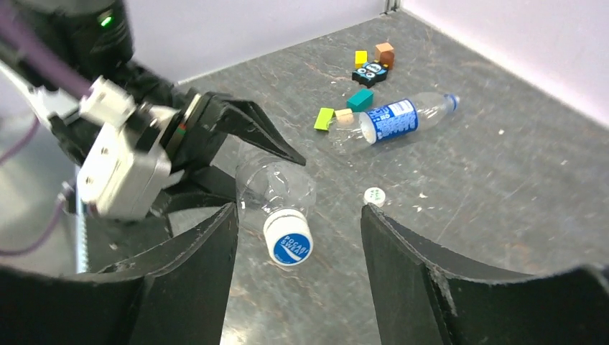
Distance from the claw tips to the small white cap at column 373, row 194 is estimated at 32 cm.
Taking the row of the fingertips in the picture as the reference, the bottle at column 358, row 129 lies above it.
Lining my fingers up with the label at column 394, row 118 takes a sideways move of 15 cm to the right.
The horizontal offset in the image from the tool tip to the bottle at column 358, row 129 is 9 cm to the right.
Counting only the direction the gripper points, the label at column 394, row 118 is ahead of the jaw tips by 30 cm.
